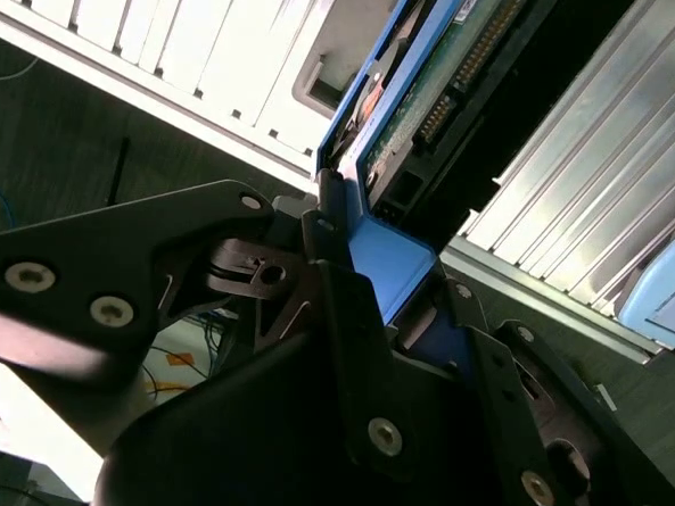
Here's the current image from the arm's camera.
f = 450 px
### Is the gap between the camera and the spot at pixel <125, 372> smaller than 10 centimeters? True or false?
True

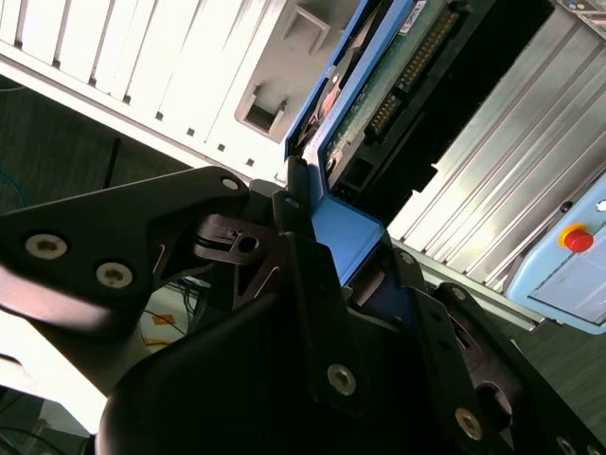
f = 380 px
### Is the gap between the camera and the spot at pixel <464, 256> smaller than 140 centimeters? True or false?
True

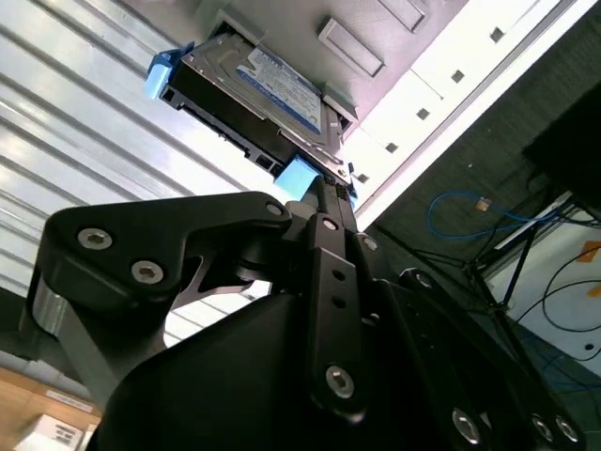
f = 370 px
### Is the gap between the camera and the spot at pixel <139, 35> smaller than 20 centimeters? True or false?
False

